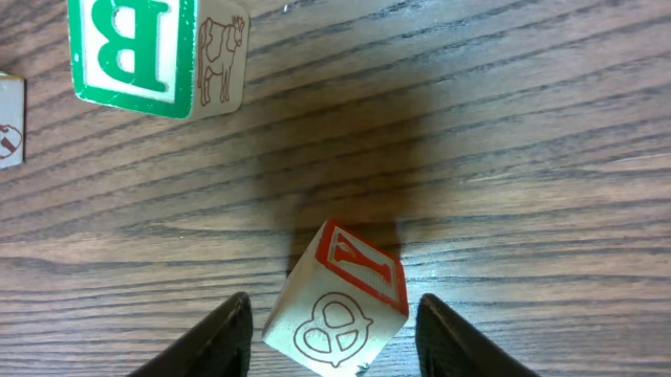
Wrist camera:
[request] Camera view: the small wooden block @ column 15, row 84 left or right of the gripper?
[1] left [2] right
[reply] [1] left
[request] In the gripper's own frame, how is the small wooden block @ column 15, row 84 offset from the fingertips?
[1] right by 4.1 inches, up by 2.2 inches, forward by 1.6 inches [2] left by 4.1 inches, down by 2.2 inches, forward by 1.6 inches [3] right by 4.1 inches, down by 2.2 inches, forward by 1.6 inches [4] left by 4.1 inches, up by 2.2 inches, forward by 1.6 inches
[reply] [4] left by 4.1 inches, up by 2.2 inches, forward by 1.6 inches
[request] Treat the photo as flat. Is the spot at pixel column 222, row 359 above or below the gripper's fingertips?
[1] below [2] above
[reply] [1] below
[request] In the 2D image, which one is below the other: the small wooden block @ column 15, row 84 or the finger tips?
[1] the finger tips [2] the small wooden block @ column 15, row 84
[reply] [1] the finger tips
